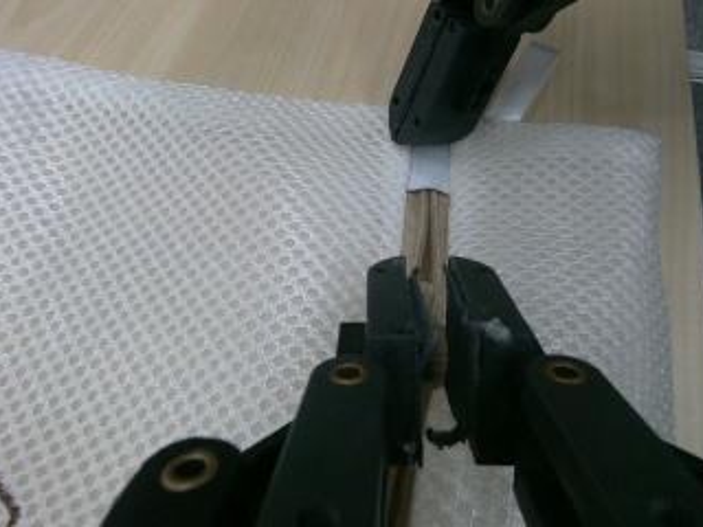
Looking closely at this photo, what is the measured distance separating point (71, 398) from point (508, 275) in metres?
0.115

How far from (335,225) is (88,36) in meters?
0.128

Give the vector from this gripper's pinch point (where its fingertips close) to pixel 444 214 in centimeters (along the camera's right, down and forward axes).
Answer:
(0.9, -2.2, 2.7)

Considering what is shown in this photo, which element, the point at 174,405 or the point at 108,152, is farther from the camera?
the point at 108,152

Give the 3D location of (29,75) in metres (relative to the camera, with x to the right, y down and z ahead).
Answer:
(-0.105, -0.062, 0.164)

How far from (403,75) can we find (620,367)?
0.324 ft

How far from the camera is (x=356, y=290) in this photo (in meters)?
0.131

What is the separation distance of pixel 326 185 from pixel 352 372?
0.085 metres

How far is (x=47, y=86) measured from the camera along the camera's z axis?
0.163m

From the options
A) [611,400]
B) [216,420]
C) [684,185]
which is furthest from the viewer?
[684,185]

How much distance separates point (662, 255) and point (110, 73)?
186 mm

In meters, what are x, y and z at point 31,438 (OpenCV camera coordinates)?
(-0.076, 0.042, 0.119)

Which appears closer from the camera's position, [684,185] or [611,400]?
[611,400]

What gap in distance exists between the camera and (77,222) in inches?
5.66

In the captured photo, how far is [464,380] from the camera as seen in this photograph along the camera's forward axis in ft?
0.256

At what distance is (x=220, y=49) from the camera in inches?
7.12

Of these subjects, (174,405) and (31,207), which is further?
(31,207)

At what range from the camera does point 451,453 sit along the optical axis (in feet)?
0.315

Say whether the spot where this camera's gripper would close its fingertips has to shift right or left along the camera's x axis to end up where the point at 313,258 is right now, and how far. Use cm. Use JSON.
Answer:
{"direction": "left", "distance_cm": 2.9}

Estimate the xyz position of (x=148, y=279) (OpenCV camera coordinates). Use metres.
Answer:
(-0.056, 0.005, 0.136)

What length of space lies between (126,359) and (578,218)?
0.127 meters

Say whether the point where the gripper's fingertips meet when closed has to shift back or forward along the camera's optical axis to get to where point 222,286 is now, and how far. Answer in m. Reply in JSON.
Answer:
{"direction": "forward", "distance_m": 0.022}

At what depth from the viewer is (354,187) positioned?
14.5cm

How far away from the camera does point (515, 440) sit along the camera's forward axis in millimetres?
72

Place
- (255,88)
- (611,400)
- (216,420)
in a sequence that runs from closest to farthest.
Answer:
(611,400)
(216,420)
(255,88)

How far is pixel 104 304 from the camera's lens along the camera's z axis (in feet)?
0.436

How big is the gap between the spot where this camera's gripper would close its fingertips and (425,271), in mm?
18
